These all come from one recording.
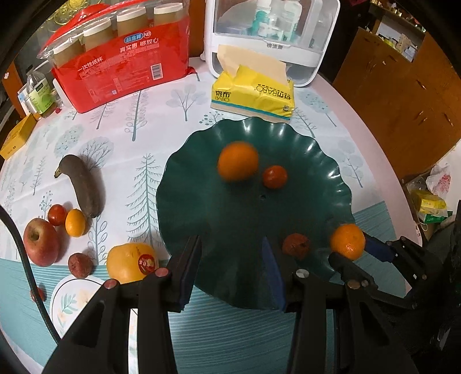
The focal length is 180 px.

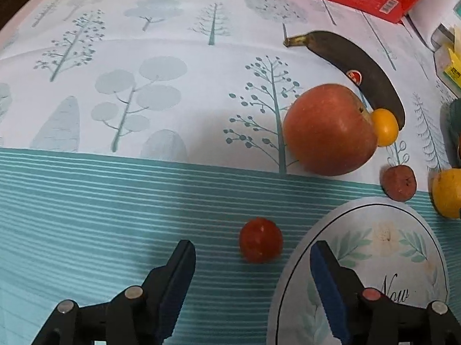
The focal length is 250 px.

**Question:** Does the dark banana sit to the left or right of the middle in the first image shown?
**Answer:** left

